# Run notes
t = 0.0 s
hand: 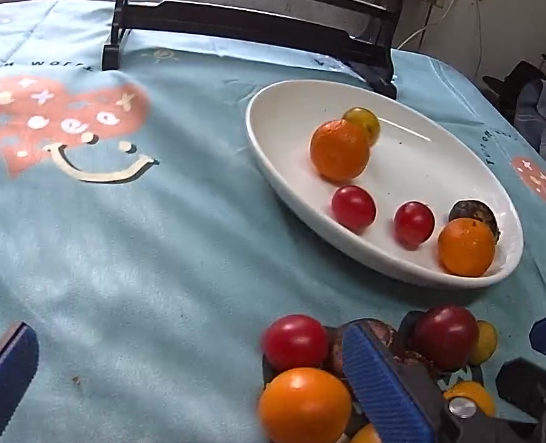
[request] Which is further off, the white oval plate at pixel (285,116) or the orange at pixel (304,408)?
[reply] white oval plate
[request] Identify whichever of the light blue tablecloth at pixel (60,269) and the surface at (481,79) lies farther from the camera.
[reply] surface at (481,79)
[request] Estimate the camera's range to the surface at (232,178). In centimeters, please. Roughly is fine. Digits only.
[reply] 28
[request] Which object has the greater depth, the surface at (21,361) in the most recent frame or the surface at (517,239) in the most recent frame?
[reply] surface at (517,239) in the most recent frame
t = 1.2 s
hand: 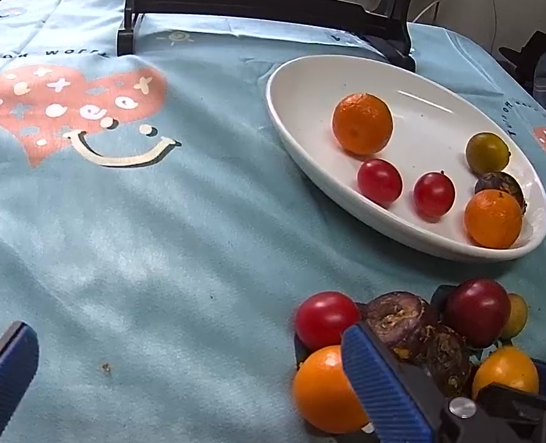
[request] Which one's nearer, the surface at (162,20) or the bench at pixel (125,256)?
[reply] bench at pixel (125,256)
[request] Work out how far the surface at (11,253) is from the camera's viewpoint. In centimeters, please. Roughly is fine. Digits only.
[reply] 17
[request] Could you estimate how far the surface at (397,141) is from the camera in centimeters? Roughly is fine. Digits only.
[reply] 33
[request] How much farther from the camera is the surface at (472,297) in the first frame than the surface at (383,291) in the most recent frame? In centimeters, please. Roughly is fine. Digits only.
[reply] 5
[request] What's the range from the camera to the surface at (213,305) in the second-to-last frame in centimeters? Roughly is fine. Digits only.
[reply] 20
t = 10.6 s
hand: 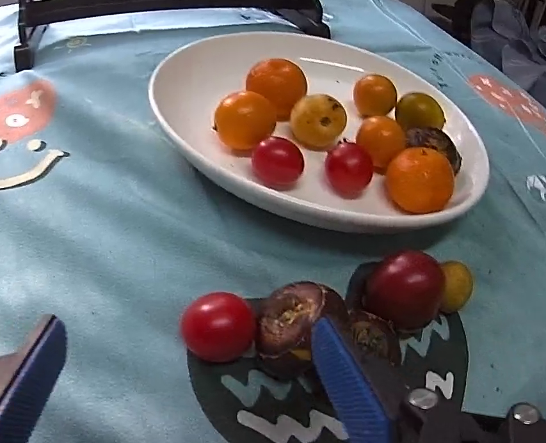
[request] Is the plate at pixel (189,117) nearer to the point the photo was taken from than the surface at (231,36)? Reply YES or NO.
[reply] YES.
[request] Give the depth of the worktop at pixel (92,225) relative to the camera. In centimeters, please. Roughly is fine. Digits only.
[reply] 20
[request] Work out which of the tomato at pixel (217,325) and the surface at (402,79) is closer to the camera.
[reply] tomato at pixel (217,325)
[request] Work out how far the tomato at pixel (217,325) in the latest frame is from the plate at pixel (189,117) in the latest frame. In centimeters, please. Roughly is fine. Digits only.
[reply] 17
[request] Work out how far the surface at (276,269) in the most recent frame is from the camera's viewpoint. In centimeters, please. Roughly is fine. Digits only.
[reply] 20
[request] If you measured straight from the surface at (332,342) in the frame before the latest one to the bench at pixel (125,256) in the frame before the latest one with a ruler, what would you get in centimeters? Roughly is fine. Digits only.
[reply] 11
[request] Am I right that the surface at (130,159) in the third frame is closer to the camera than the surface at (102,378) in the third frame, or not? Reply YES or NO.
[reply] NO.
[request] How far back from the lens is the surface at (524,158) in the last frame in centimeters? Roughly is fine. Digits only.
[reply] 31
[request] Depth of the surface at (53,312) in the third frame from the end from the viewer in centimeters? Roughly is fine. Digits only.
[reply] 16
